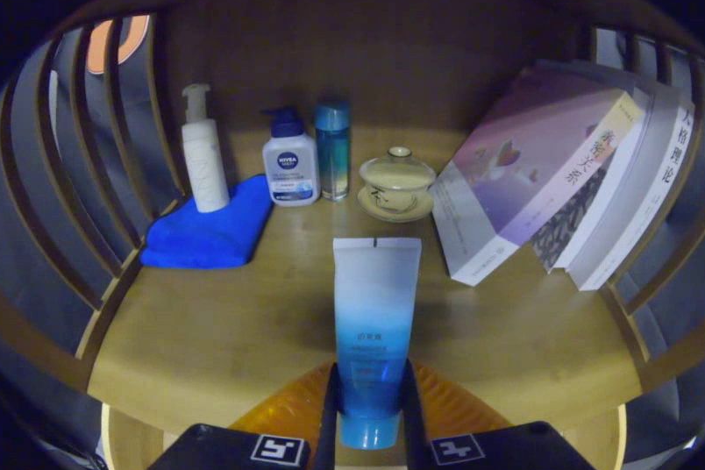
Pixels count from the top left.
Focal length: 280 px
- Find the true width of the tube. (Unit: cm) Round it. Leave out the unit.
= 3
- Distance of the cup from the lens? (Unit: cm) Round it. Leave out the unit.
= 27
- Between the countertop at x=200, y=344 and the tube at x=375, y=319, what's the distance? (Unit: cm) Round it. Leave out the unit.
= 17
